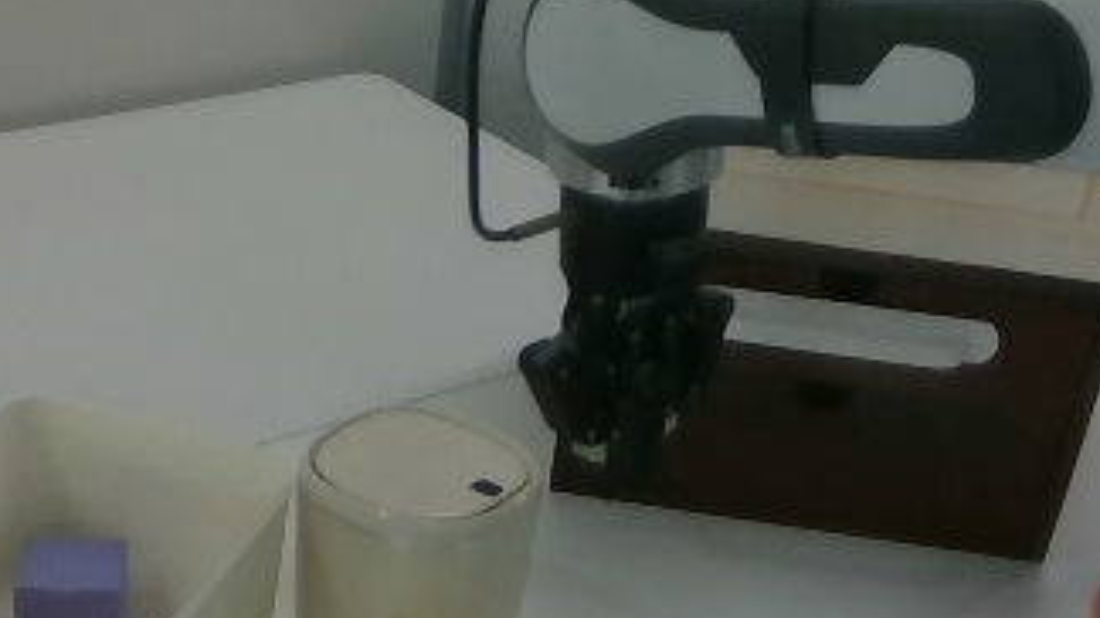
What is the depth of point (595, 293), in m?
1.023
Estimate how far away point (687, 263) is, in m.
1.017
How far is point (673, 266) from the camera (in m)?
1.014
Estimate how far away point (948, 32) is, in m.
0.728
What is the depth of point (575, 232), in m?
1.018
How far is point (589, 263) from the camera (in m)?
1.018
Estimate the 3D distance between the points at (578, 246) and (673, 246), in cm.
4.7
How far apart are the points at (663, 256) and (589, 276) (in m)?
0.039
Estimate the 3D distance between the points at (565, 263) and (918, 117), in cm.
30.6
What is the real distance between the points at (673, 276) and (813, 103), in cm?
24.6
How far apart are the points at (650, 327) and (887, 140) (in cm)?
30.6
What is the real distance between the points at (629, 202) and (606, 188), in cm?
3.5
